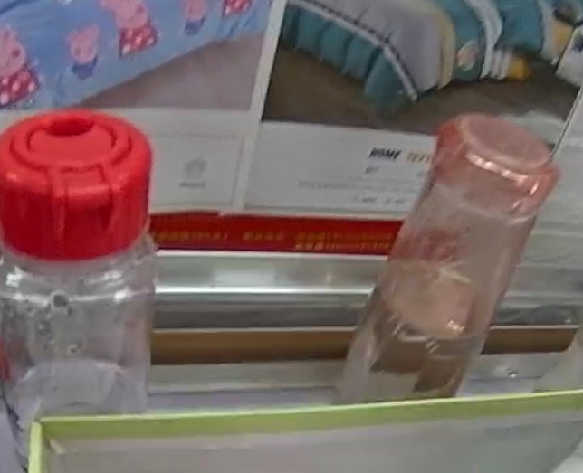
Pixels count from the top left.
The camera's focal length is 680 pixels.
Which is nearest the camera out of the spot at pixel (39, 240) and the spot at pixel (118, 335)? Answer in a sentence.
I'd say the spot at pixel (39, 240).
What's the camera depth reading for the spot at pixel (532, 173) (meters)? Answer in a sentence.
The camera is 0.248 m from the spot at pixel (532, 173).
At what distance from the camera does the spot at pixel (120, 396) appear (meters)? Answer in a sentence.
The camera is 0.251 m from the spot at pixel (120, 396).
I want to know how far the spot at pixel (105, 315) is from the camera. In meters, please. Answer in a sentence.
It's 0.227 m away.
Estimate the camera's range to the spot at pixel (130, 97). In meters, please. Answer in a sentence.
I'd say 0.309 m.
